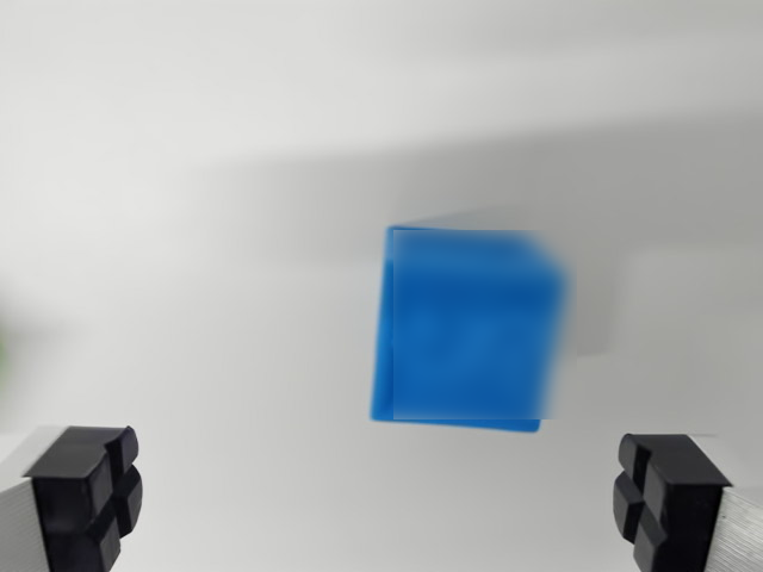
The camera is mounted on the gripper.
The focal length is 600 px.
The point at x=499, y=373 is 5.3 cm above the table.
